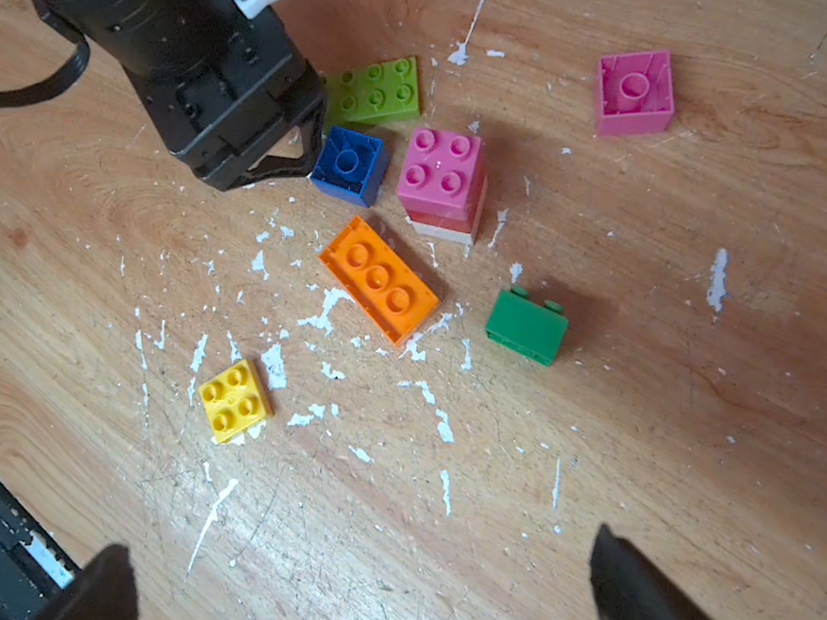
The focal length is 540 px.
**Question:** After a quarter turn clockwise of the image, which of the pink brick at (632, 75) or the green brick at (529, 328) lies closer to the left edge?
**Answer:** the green brick

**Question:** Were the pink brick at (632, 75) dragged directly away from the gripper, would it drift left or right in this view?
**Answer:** right

